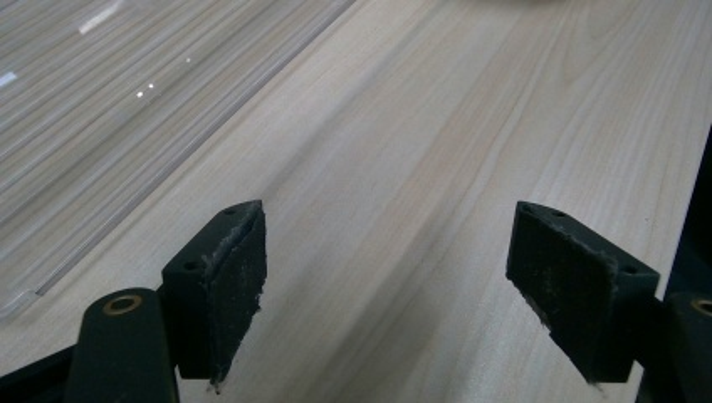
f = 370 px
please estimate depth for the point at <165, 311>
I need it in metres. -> around 0.069 m
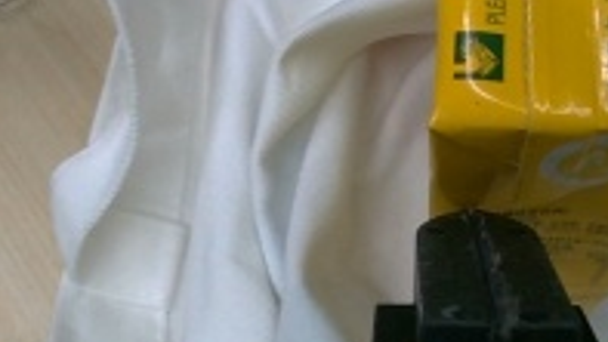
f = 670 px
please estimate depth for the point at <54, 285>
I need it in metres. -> around 0.197 m
